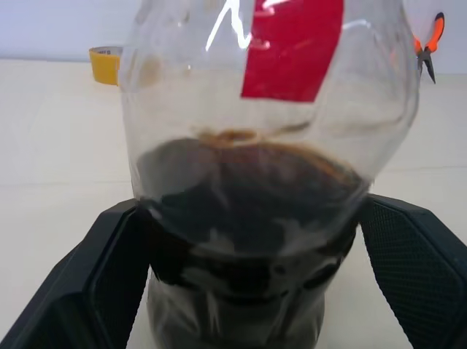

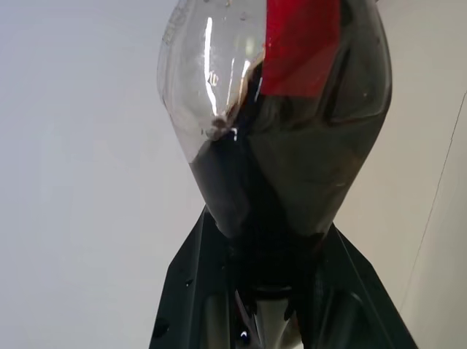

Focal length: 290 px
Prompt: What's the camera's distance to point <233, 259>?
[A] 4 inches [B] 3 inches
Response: B

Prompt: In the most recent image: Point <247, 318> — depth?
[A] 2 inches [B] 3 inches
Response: B

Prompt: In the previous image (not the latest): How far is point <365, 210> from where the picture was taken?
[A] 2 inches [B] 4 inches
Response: B

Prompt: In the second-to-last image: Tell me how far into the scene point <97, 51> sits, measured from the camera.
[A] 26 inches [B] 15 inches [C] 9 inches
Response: B

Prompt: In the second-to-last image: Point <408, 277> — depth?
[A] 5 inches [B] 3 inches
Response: B

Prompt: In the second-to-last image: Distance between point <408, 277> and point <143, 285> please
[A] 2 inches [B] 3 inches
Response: B

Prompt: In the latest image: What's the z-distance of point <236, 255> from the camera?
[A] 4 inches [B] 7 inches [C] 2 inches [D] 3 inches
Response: D

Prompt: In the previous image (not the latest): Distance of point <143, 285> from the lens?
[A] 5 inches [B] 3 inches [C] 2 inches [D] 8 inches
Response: B

